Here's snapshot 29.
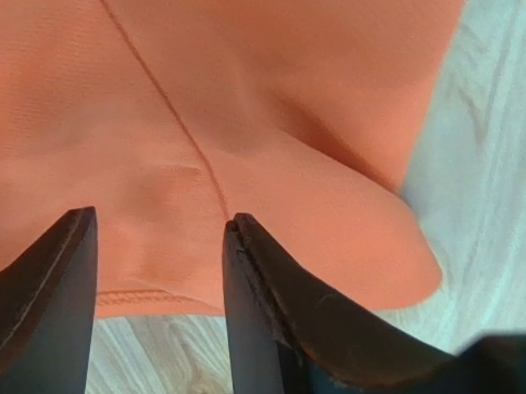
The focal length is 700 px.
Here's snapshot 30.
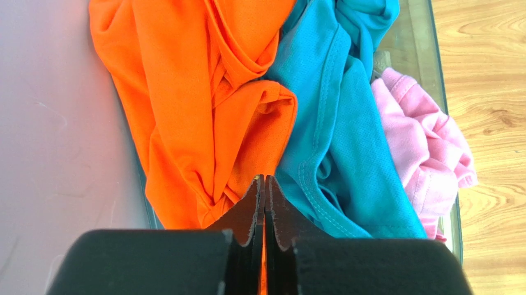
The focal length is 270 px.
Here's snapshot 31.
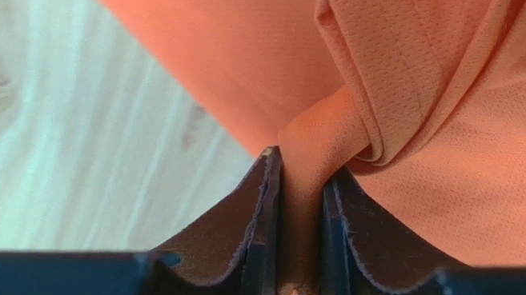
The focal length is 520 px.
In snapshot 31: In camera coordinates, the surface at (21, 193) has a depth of 266 millimetres.
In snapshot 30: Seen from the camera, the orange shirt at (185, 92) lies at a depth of 174 millimetres.
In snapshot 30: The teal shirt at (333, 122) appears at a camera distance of 176 millimetres.
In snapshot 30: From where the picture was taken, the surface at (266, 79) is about 184 millimetres away.
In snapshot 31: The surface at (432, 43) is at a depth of 111 millimetres.
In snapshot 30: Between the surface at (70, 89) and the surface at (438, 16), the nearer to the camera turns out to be the surface at (70, 89).
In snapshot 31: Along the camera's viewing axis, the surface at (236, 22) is 171 millimetres out.
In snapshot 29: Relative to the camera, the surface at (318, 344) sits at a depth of 79 millimetres.
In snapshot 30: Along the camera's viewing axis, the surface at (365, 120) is 172 millimetres out.
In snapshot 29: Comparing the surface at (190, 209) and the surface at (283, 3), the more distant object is the surface at (190, 209).
